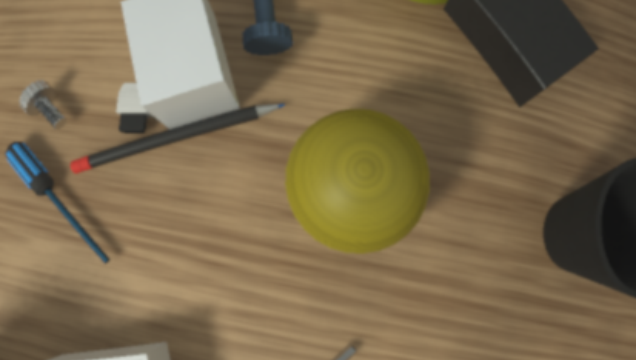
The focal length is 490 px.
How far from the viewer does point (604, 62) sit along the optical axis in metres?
0.291

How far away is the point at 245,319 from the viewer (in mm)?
265

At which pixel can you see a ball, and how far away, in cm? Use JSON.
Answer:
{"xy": [358, 180], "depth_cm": 20.5}

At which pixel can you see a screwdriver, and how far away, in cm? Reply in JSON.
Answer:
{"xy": [45, 186], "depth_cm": 26.4}

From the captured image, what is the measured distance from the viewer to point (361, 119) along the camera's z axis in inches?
8.59

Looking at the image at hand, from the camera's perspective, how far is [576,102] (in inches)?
11.26

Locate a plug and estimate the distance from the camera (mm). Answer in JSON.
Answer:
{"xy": [131, 110], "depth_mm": 270}

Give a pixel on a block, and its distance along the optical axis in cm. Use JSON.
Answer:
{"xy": [177, 54], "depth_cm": 23.5}

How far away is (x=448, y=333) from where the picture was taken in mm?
265

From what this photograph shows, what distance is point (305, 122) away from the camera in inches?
11.10

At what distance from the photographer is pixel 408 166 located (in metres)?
0.212

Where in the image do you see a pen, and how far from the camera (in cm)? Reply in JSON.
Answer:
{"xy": [173, 136], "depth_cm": 27.2}
